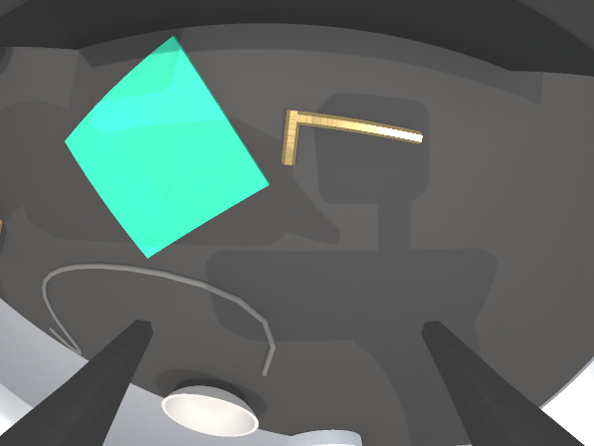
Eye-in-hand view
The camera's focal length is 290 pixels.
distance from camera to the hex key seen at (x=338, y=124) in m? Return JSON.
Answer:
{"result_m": 0.111}
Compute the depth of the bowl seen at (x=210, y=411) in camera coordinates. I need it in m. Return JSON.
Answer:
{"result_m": 0.210}
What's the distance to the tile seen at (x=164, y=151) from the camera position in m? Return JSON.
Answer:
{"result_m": 0.115}
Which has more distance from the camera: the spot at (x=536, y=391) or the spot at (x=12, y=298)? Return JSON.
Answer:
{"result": "spot at (x=536, y=391)"}
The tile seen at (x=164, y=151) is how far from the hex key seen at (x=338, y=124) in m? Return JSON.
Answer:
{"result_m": 0.077}
